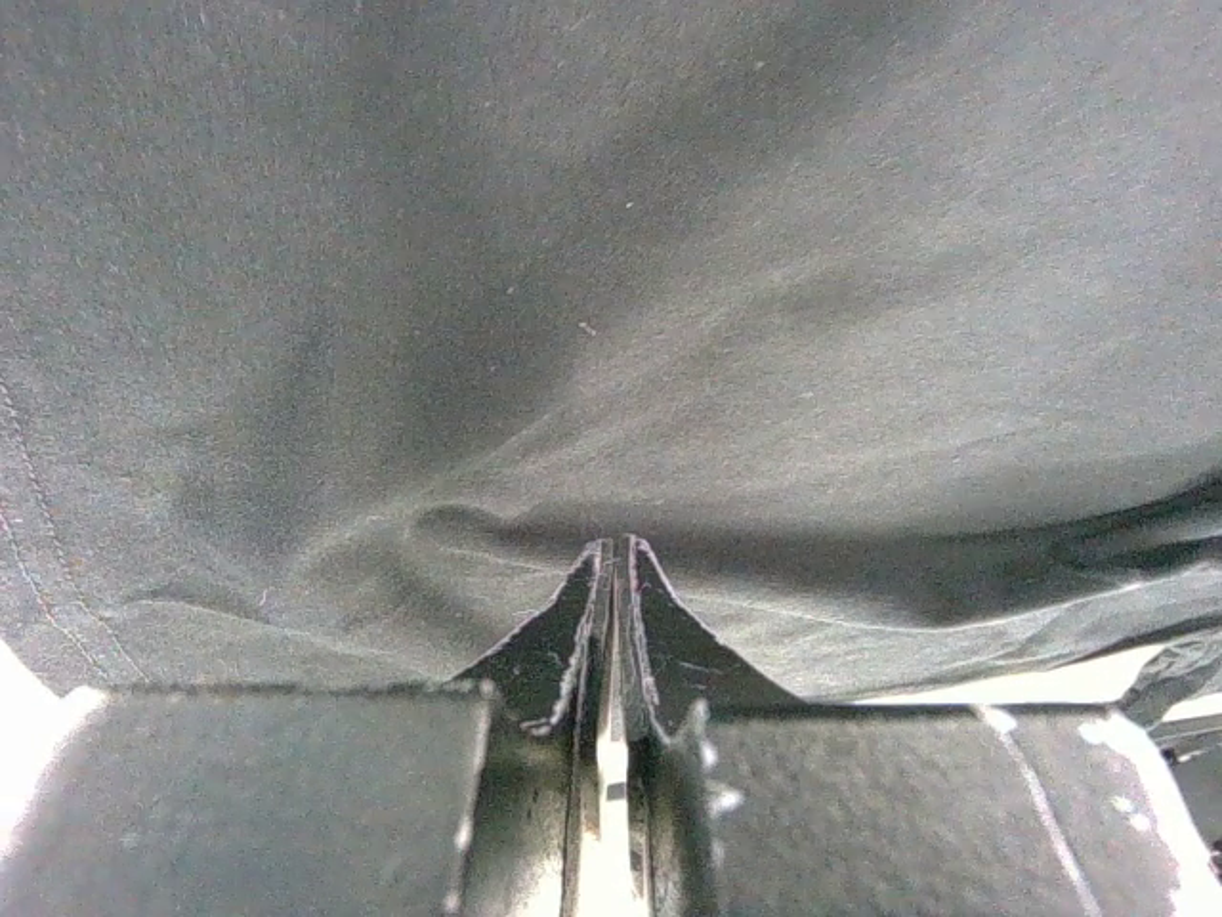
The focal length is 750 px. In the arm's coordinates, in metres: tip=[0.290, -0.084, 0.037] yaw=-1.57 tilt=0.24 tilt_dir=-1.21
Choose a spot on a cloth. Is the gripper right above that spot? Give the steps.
Cloth: at (396, 300)
Spot straight below the gripper: (583, 449)
Error right in the picture ≈ -0.032 m
Error up in the picture ≈ 0.046 m
Picture right, in the arm's axes = (cos(yaw), sin(yaw)) = (cos(-1.57), sin(-1.57)) = (0.001, -1.000)
Picture up, in the arm's axes = (-sin(yaw), cos(yaw)) = (1.000, 0.001)
Move = error right · picture right + error up · picture up = -0.032 · (0.001, -1.000) + 0.046 · (1.000, 0.001) = (0.046, 0.032) m
Goal = tip + move = (0.290, -0.084) + (0.046, 0.032) = (0.336, -0.052) m
Length of the move = √(0.046² + 0.032²) = 0.056 m
Lined up (within 0.02 m)? 0.056 ≥ 0.02, so no
